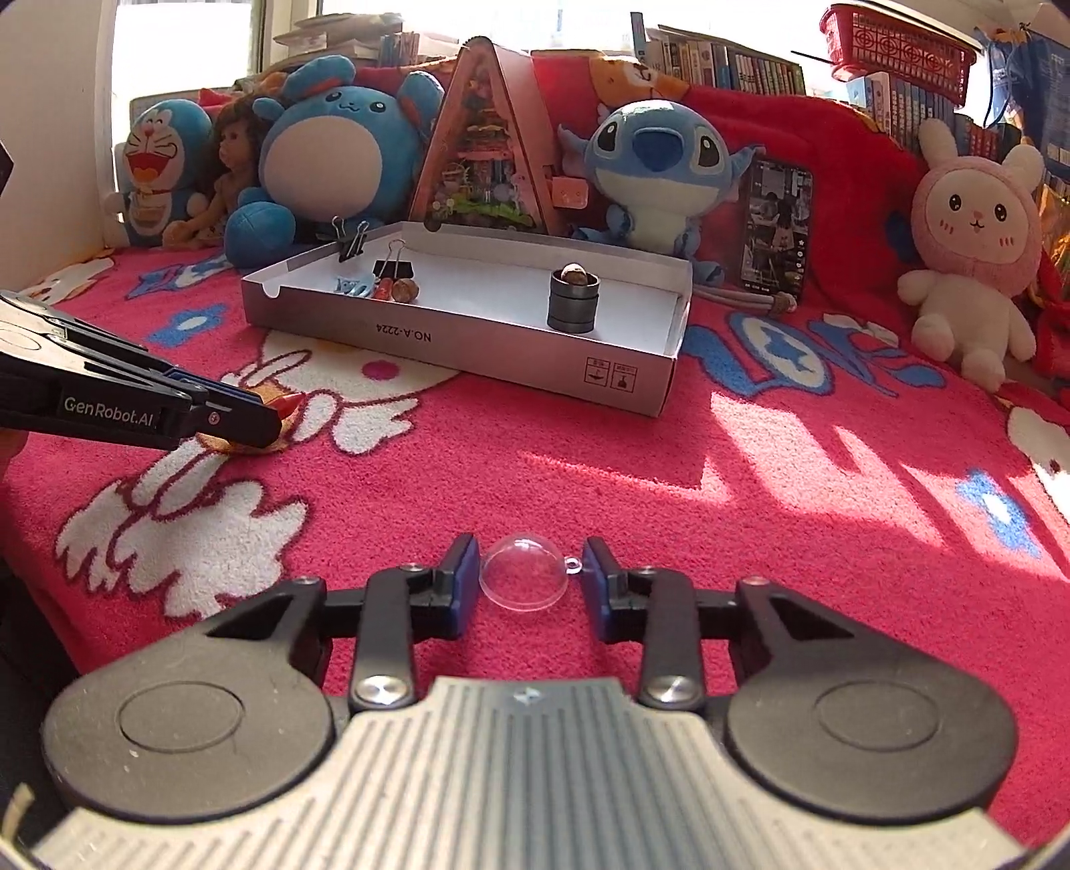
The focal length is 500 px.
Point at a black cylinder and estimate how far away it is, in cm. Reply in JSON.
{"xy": [574, 303], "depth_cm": 32.4}
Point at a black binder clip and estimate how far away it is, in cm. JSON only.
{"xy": [351, 245], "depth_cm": 40.9}
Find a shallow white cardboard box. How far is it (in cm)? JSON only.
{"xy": [477, 318], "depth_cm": 25.9}
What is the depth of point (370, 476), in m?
0.202
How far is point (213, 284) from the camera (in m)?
0.404
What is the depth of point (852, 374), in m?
0.317
